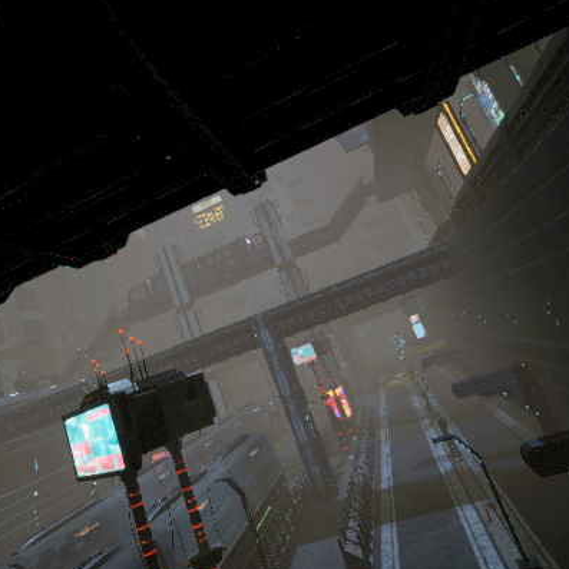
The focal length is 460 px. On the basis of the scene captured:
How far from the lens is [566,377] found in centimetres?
1945

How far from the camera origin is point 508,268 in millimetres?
20490

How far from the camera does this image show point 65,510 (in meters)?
43.0

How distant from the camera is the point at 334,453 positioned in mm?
40928

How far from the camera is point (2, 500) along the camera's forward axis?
1434 inches

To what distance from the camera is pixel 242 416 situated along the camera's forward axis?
50015mm

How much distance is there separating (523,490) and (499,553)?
5.34 meters

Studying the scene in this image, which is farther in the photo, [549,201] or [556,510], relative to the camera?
[556,510]

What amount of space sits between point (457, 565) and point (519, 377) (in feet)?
30.6

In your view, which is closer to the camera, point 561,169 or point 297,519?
point 561,169

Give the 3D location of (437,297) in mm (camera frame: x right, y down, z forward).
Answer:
(13408, 1010, 43819)

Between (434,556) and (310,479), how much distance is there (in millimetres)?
11521

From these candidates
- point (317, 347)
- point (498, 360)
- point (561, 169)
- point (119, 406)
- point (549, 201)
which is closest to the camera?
point (119, 406)

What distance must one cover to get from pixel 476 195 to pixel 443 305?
22549 mm

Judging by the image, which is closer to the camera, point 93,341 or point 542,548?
point 542,548

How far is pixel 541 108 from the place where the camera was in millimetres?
13531

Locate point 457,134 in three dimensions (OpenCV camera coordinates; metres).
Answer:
(8.60, -7.71, 24.30)

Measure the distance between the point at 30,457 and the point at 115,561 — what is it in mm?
31616

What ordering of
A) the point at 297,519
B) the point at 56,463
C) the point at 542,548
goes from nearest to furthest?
the point at 542,548 → the point at 297,519 → the point at 56,463

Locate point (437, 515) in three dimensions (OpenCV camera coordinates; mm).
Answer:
(6772, 10476, 22897)

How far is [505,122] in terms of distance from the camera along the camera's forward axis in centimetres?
1661

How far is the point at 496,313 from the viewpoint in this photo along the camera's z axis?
26529 millimetres

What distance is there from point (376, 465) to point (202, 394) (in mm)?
24712
